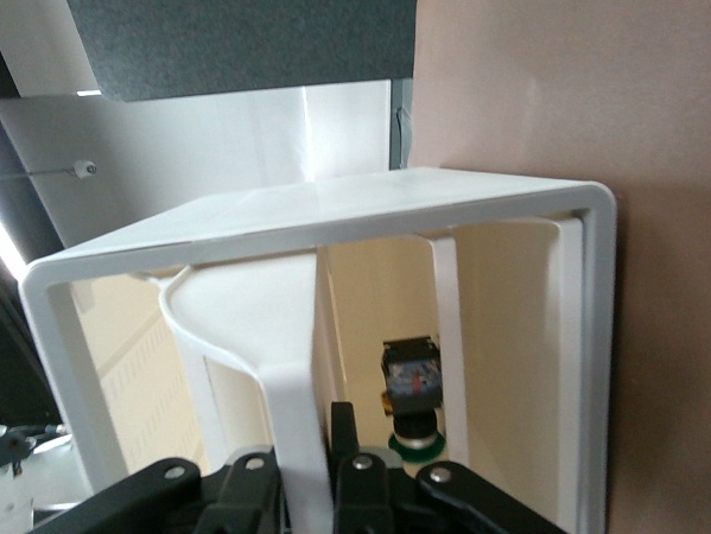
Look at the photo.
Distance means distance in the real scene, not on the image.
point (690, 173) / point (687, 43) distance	0.052 metres
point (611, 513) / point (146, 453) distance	0.288 metres
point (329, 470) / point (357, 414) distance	0.226 metres
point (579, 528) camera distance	0.287 metres
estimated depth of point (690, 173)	0.193 metres
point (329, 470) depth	0.123 metres
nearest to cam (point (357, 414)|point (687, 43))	point (687, 43)
